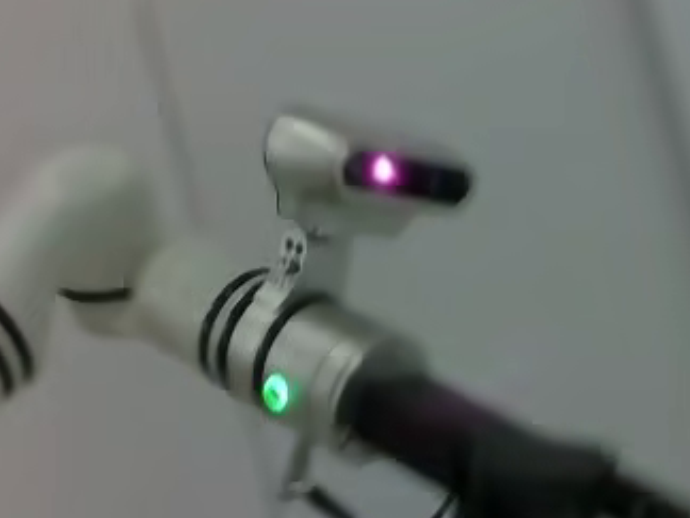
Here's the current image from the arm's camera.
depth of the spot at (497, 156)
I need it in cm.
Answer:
About 92.7 cm
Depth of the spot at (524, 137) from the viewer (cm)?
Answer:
About 93.4 cm
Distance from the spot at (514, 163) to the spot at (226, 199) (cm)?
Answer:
About 21.1 cm
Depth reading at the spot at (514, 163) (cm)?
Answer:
About 93.0 cm
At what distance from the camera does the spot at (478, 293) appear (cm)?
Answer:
About 90.8 cm
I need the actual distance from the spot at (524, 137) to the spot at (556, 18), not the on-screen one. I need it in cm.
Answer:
About 9.5 cm
